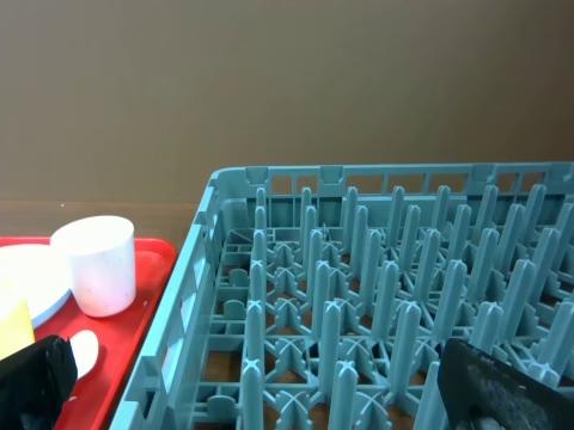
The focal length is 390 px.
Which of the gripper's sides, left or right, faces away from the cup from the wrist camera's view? Right
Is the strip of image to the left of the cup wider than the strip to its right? No
